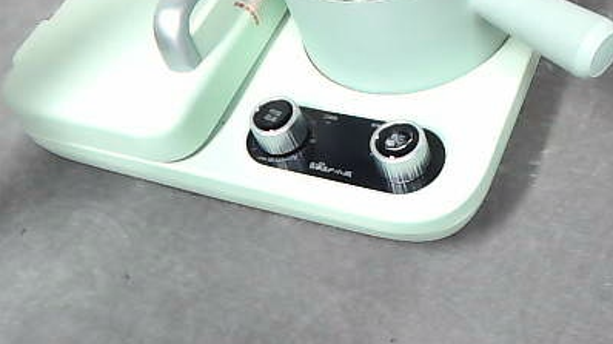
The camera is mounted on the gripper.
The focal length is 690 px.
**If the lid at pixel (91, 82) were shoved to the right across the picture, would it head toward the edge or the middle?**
the middle

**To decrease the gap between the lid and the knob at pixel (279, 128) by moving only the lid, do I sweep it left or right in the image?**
right

